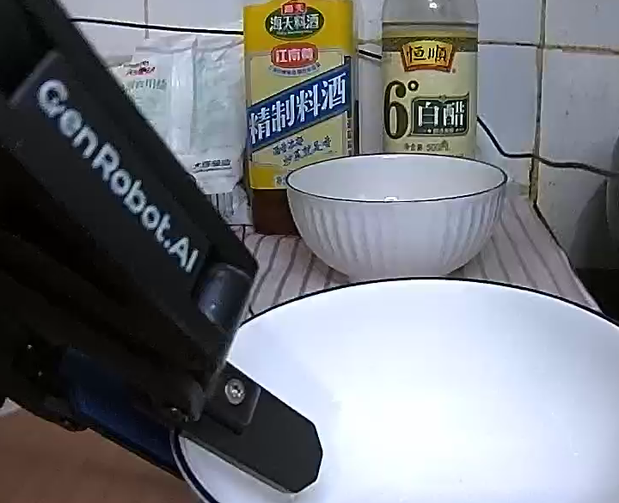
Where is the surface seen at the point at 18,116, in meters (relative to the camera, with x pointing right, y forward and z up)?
(-0.036, 0.072, 0.018)

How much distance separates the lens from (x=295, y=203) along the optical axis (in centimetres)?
33.9

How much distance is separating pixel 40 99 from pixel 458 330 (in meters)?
0.134

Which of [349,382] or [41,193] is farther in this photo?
[349,382]

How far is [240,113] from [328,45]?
0.098 meters

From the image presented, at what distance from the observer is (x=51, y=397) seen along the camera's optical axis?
0.478 ft

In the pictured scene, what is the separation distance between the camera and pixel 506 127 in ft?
1.567

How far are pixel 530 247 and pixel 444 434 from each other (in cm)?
25.9

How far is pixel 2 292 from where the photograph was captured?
0.327 feet

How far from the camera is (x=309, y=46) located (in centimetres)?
41.3

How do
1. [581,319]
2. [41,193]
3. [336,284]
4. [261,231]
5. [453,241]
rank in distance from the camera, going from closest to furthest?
[41,193], [581,319], [453,241], [336,284], [261,231]

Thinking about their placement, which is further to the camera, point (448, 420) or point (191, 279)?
point (448, 420)

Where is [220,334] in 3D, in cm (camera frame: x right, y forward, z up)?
(-1.4, 10.2, -1.3)

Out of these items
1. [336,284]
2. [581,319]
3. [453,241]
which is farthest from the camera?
[336,284]

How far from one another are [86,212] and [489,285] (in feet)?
0.408

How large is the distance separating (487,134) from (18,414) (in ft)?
1.254

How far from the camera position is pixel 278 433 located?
136mm

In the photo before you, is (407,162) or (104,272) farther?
(407,162)

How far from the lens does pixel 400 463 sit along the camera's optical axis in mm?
163

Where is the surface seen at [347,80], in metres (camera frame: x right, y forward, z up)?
(0.022, 0.422, 0.116)

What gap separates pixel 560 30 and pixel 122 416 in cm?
43.4

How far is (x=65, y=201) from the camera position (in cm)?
7.8

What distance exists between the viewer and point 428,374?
176mm
